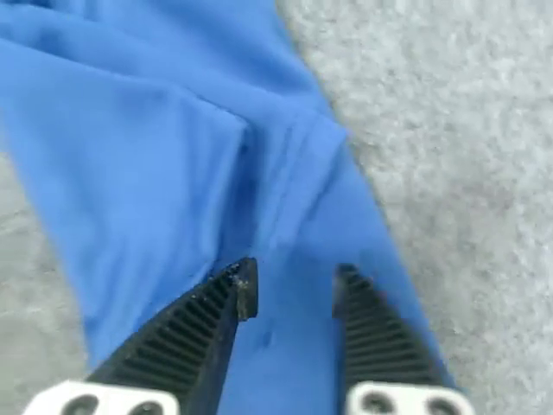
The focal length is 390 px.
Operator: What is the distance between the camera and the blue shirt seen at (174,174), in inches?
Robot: about 5.8 in
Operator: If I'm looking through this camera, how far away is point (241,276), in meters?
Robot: about 0.121 m
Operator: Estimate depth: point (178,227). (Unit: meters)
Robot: about 0.148 m
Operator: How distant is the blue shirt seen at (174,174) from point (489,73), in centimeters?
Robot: about 14.1 cm
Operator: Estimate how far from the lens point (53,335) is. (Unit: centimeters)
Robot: about 15.6 cm
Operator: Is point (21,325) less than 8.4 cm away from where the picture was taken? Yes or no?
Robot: no
